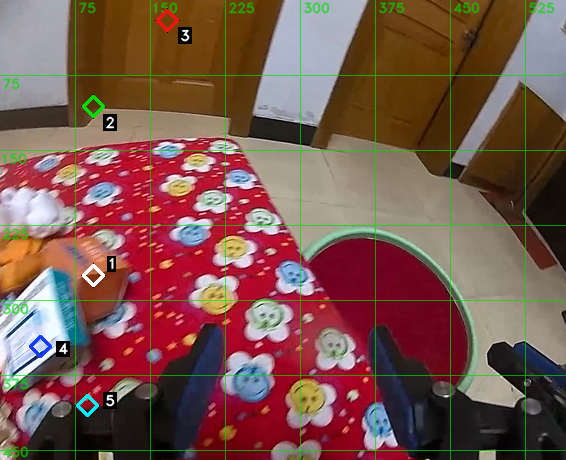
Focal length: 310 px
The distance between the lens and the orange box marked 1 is 0.171 m.
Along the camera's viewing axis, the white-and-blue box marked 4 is 0.129 m out.
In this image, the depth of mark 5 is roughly 0.152 m.
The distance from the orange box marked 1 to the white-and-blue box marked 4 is 0.059 m.
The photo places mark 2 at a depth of 1.378 m.
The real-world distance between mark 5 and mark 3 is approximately 1.636 m.
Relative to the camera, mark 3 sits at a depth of 1.213 m.
